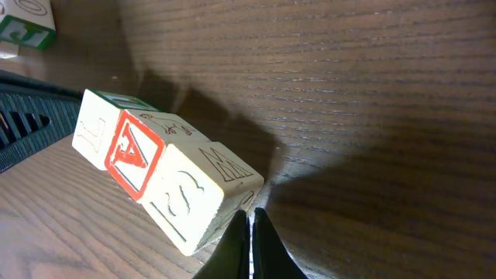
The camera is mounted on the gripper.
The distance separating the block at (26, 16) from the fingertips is 21 cm.
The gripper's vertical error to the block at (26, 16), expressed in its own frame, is 8 cm up.
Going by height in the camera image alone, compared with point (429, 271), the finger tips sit higher.
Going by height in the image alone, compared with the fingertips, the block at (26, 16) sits higher.
